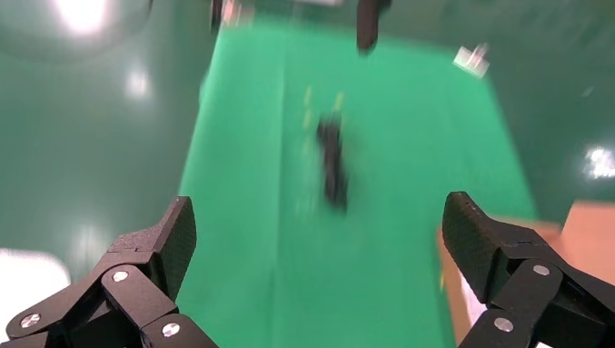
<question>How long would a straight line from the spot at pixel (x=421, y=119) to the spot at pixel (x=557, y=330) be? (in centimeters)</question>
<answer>66.4 cm</answer>
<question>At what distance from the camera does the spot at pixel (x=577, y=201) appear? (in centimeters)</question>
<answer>70.3 cm</answer>
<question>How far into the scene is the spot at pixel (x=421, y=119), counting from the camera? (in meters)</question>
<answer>0.732 m</answer>
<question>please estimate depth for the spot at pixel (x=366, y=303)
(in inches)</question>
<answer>20.1 in</answer>
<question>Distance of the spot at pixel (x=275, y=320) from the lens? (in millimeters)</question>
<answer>471 mm</answer>
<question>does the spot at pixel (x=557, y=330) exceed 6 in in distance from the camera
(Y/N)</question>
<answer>N</answer>
